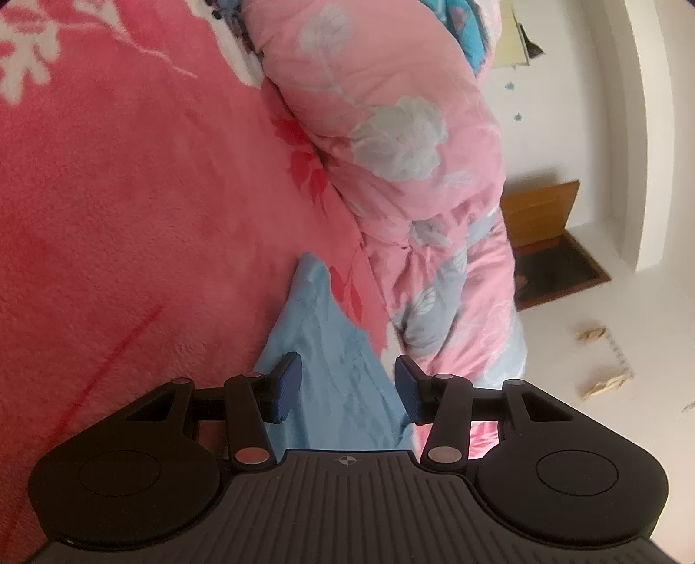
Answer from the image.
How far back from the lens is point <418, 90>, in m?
approximately 0.257 m
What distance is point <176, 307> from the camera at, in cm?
approximately 10.2 cm
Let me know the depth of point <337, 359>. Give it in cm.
approximately 25.1 cm
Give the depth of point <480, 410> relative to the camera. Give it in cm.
approximately 9.1 cm
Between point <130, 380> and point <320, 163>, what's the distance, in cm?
approximately 31.7 cm
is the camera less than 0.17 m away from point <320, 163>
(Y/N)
N
